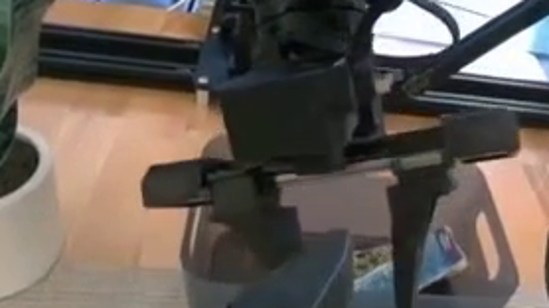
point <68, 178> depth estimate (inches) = 21
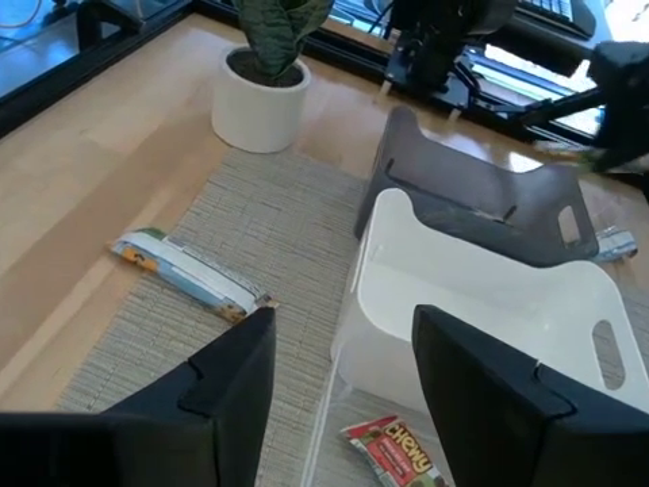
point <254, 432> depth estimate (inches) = 3
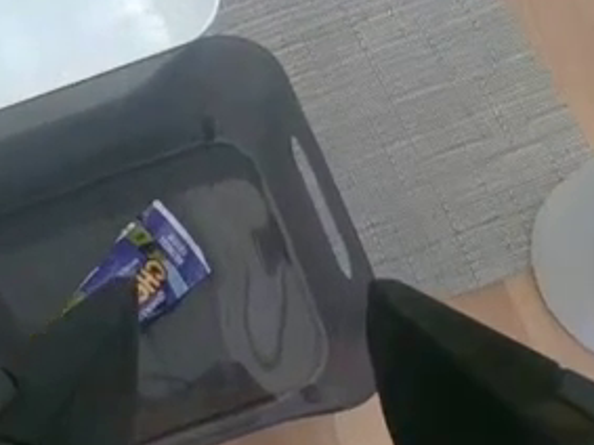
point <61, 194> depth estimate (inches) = 12
